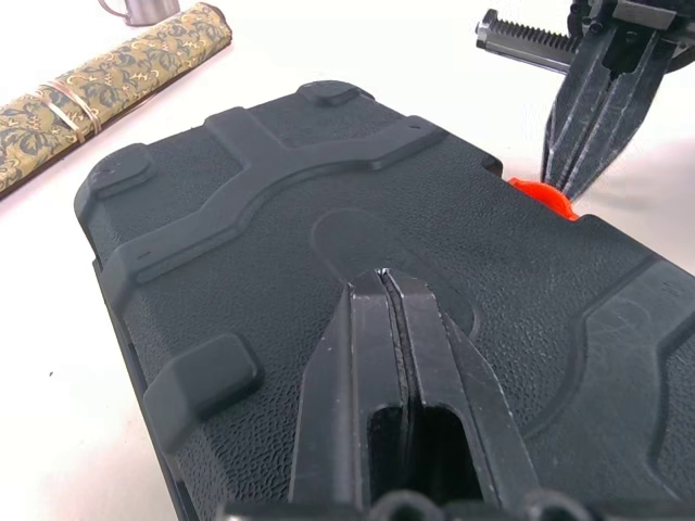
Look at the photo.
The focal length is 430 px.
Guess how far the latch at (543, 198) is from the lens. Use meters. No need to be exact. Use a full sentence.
Seen from the camera, the latch at (543, 198) lies at a depth of 0.15 m.

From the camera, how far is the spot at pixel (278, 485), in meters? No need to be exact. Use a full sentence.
The spot at pixel (278, 485) sits 0.09 m from the camera.

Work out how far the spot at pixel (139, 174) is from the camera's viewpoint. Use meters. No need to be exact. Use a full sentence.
In camera coordinates, the spot at pixel (139, 174) has a depth of 0.16 m.

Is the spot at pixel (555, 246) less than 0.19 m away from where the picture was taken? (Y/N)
Y.

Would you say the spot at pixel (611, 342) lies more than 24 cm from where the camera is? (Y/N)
N.

